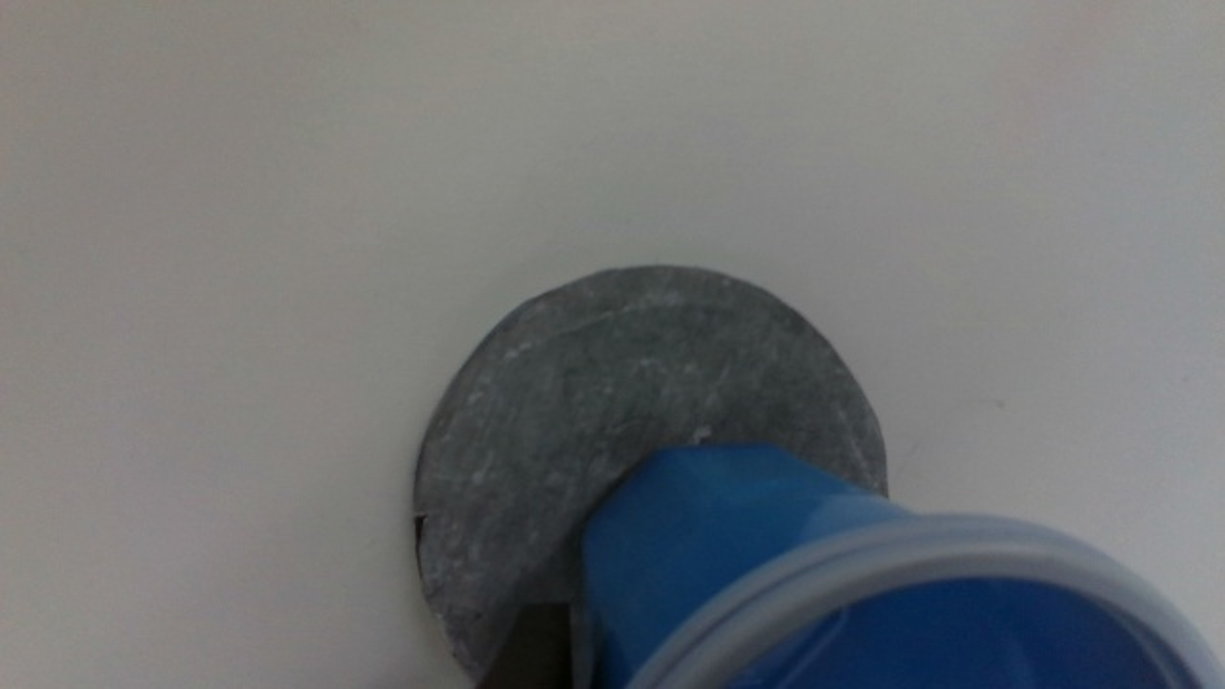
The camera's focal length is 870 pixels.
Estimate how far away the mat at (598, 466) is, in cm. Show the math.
Real size ~ 8.6 cm
Endpoints: (420, 581), (815, 329)
Size in pixels = sqrt((815 - 420)**2 + (581 - 329)**2) = 469 px
Distance from the camera = focal length * real size / size in pixels = 870 * 8.6 / 469 = 16.0 cm
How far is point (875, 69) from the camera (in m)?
0.162
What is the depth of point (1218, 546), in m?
0.190
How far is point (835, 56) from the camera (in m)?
0.161
